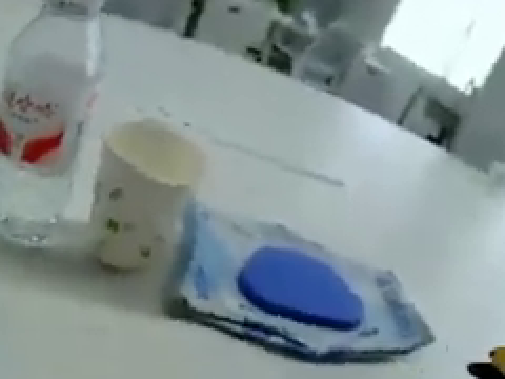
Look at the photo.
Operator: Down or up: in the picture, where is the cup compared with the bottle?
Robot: down
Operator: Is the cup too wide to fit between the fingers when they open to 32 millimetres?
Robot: yep
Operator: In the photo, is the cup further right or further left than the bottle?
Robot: right
